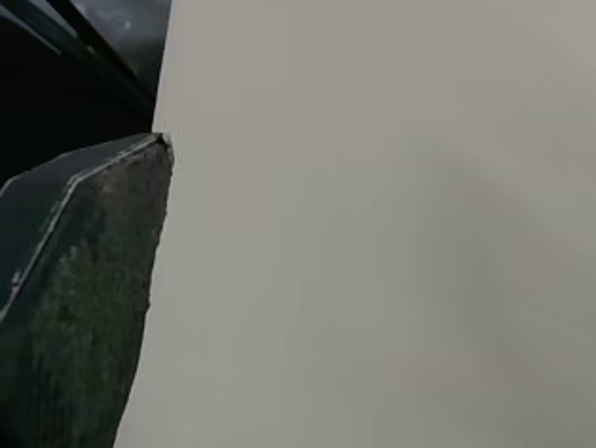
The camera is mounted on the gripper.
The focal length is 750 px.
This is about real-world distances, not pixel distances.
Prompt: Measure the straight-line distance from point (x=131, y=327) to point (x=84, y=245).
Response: approximately 1.5 cm

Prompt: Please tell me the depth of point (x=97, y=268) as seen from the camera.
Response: approximately 7.6 cm

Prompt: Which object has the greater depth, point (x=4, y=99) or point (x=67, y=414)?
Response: point (x=4, y=99)

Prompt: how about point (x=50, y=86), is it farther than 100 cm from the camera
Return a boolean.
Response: false

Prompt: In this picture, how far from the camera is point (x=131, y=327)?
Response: approximately 8.5 cm

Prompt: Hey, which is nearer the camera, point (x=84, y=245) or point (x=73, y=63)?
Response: point (x=84, y=245)

